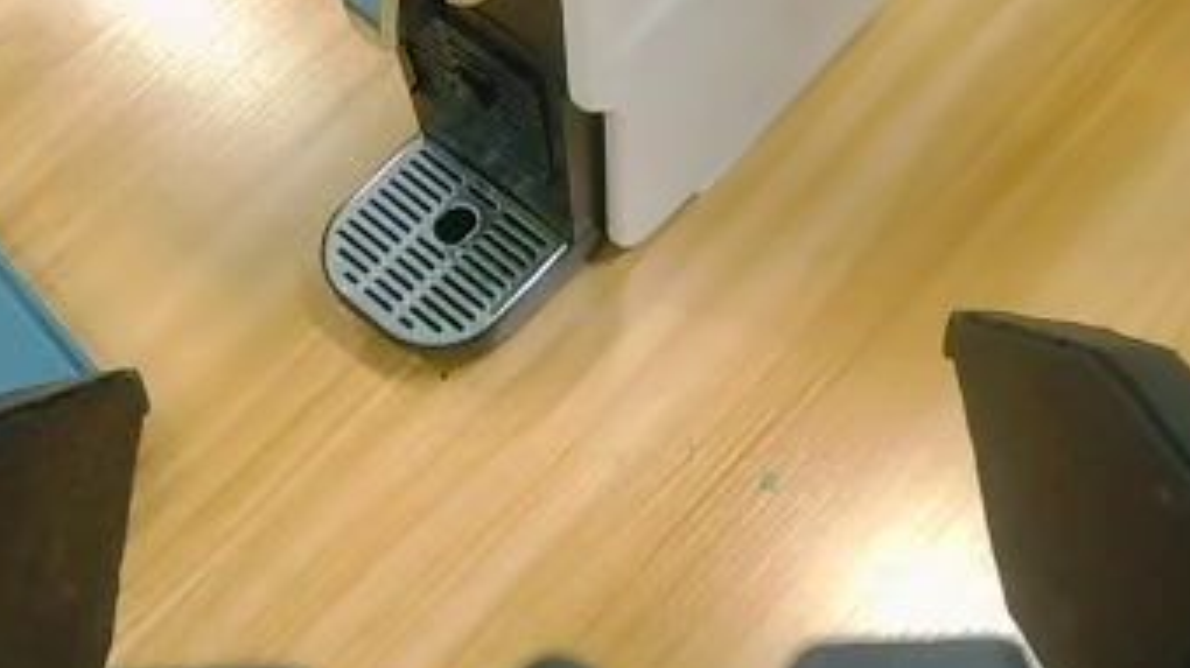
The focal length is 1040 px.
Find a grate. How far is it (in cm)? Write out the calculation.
Location: (435, 257)
Endpoints: (379, 328), (493, 182)
Size in the image = sqrt((493 - 379)^2 + (328 - 182)^2) = 185 px
Real size: about 7.6 cm
Depth = focal length * real size / size in the image = 1040 * 7.6 / 185 = 42.7 cm
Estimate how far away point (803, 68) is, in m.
0.429
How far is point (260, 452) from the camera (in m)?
0.408
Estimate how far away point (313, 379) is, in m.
0.418
